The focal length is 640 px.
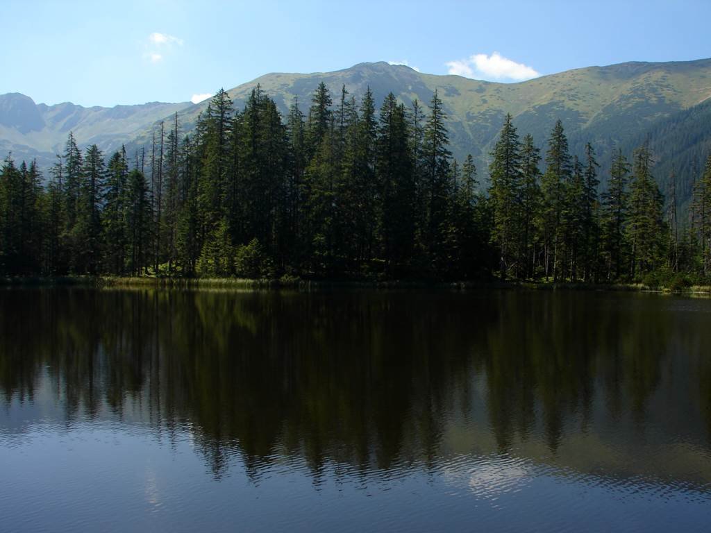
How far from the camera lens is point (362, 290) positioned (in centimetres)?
6391

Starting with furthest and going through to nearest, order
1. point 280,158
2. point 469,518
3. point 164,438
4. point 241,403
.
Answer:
point 280,158 > point 241,403 > point 164,438 > point 469,518

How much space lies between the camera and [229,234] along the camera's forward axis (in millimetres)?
70250

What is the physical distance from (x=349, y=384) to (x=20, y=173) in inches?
2885

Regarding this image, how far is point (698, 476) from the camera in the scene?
12.4 metres

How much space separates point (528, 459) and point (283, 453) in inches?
198

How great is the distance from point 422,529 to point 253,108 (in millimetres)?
71059

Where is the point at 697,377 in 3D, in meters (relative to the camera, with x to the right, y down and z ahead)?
(11.64, 3.77, 21.89)

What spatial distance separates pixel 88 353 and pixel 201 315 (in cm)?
1362

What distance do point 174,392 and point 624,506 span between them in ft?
41.0

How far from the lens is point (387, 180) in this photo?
2901 inches

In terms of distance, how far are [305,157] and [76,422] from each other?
65.3 meters

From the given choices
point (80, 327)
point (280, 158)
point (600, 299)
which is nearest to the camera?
point (80, 327)

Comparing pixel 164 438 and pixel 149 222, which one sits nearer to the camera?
pixel 164 438

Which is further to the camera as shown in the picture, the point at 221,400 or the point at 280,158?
the point at 280,158

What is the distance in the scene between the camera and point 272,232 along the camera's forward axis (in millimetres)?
74188

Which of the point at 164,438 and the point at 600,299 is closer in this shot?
the point at 164,438

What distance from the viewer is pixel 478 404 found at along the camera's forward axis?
17531mm

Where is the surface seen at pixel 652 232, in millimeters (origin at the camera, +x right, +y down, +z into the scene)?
(36618, -4154, 79312)

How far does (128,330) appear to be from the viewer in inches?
1259

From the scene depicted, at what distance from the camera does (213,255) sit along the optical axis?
70625mm

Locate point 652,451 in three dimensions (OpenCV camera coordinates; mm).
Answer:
(6388, 3982, 13836)

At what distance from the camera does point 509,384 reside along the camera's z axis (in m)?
20.1
